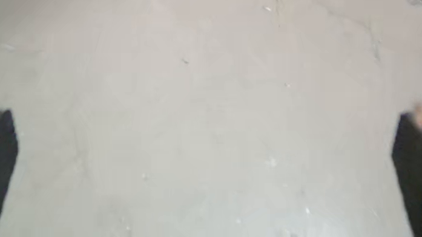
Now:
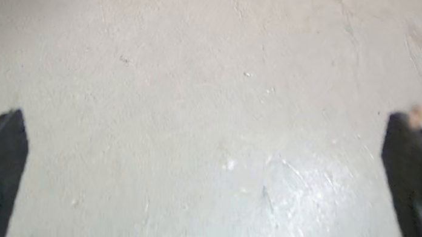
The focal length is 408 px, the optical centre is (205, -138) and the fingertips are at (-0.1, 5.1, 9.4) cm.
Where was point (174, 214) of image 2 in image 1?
[226, 198]
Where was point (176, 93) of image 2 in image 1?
[227, 95]
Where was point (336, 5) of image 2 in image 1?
[365, 33]
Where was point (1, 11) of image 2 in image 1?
[88, 10]
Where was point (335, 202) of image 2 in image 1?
[364, 207]
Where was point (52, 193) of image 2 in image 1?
[127, 165]
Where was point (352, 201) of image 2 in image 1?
[380, 207]
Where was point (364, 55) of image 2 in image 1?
[390, 81]
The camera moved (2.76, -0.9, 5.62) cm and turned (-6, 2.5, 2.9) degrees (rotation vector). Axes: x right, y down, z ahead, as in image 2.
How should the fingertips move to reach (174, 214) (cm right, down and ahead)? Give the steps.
Same point in image 1: (226, 198)
Lens distortion: small
Corrected for the turn = (226, 198) rotated by (6, -2.5, -2.9) degrees = (222, 130)
Disparity in y = 130 − 214 = -84 px
Pixels from centre = 130 − (-138) = 268 px
Depth = (focal length × move down − pixels from centre × move ahead) / disparity = (408 × (-0.9) − 268 × 5.62) / (-84) = (-367.2 − 1506.16) / (-84) = -1873.36 / (-84) = 22.3 cm
Right of the camera ≈ -1.7 cm
Down from the camera ≈ 18.1 cm
Offset = (right, down, depth) − fingertips = (-1.7, 18.1, 22.3) − (-0.1, 5.1, 9.4) = (-1.6, 13.0, 12.9) cm
Would closing now pinch that exact spot? no
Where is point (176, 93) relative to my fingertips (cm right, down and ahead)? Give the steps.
Same point in image 1: (227, 95)
Lens distortion: small
Corrected for the turn = (227, 95) rotated by (6, -2.5, -2.9) degrees = (219, 40)
Disparity in y = 40 − 93 = -53 px
Pixels from centre = 40 − (-138) = 178 px
Depth = (focal length × move down − pixels from centre × move ahead) / disparity = (408 × (-0.9) − 178 × 5.62) / (-53) = (-367.2 − 1000.36) / (-53) = -1367.56 / (-53) = 25.8 cm
Right of the camera ≈ -1.8 cm
Down from the camera ≈ 13.7 cm
Offset = (right, down, depth) − fingertips = (-1.8, 13.7, 25.8) − (-0.1, 5.1, 9.4) = (-1.7, 8.6, 16.4) cm
Would closing now pinch that exact spot? no
